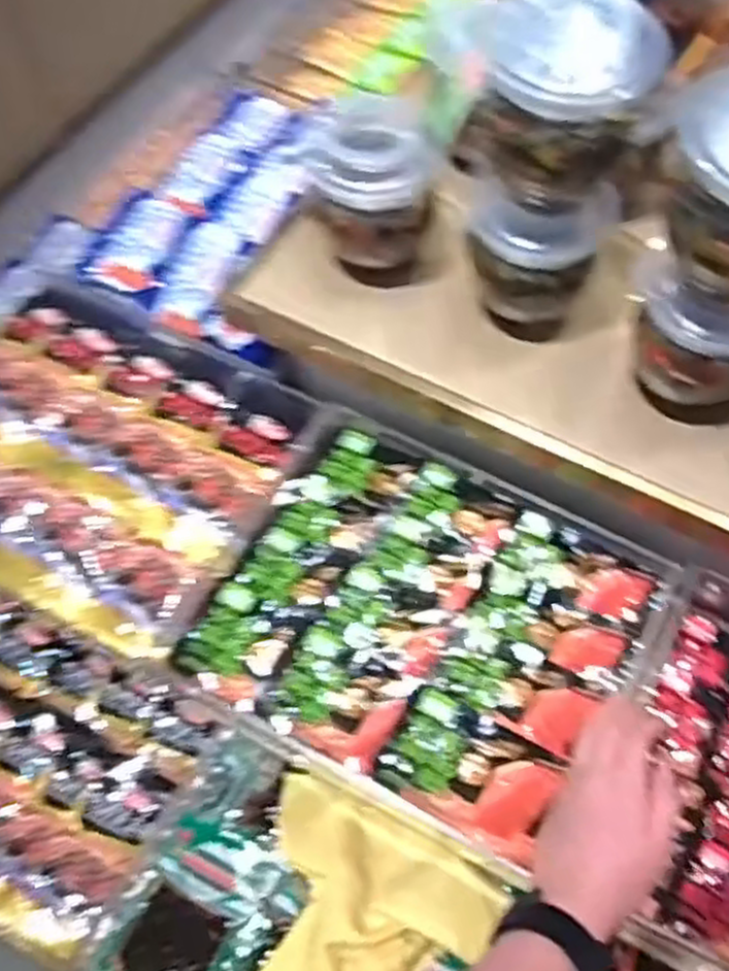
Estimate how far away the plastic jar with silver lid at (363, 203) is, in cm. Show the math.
Opposite edges: (373, 99), (374, 286)
Real size ≈ 13.2 cm
Size in pixels = sqrt((374 - 373)^2 + (286 - 99)^2) = 187 px
Focal length ≈ 810 px
Distance = focal length * real size / size in pixels = 810 * 13.2 / 187 = 57.2 cm
